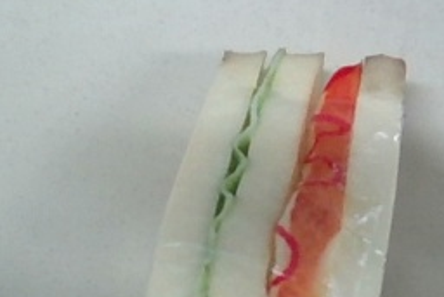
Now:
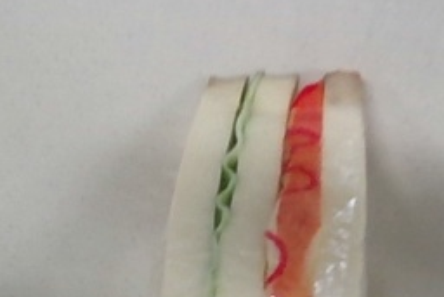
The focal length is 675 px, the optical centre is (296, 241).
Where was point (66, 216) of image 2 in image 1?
[106, 239]
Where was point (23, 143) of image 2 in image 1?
[62, 170]
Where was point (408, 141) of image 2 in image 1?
[442, 156]
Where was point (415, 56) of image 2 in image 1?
out of view
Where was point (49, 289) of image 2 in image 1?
out of view
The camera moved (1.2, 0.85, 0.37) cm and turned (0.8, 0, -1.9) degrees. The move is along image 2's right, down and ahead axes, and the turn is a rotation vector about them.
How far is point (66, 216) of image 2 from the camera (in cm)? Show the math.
In image 1: (106, 239)
Lens distortion: small
Without the rotation = (106, 239) rotated by (-0.8, 0, 1.9) degrees = (106, 242)
Parallax in x = 106 − 66 = 40 px
Pixels from centre = 106 − 296 = -190 px
Depth = (focal length × move right − pixels from centre × move ahead) ÷ parallax = (675 × 1.2 − (-190) × 0.37) ÷ 40 = (810 − (-70.3)) ÷ 40 = 880.3 ÷ 40 = 22.0 cm
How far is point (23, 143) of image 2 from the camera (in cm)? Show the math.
In image 1: (62, 170)
Lens distortion: small
Without the rotation = (62, 170) rotated by (-0.8, 0, 1.9) degrees = (65, 172)
Parallax in x = 65 − 23 = 42 px
Pixels from centre = 65 − 296 = -231 px
Depth = (focal length × move right − pixels from centre × move ahead) ÷ parallax = (675 × 1.2 − (-231) × 0.37) ÷ 42 = (810 − (-85.47)) ÷ 42 = 895.47 ÷ 42 = 21.3 cm
